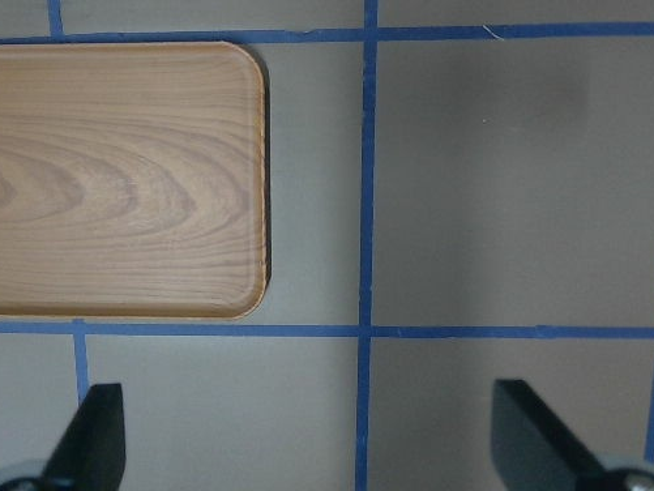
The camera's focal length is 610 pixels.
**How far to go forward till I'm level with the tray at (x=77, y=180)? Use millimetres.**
Approx. 336 mm

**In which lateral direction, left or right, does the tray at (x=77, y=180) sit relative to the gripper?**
Left

